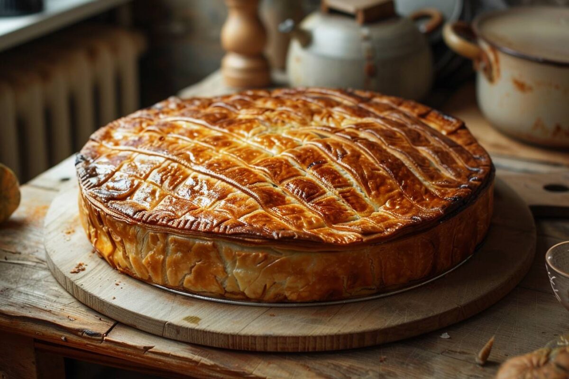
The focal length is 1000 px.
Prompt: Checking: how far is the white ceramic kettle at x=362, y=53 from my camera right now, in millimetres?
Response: 1052 mm

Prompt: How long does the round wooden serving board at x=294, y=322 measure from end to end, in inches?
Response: 13 in

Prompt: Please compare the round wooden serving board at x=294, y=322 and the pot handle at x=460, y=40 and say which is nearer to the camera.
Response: the round wooden serving board

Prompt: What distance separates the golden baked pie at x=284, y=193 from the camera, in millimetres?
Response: 754 mm

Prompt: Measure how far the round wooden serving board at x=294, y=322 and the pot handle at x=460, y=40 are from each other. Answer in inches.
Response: 16 in

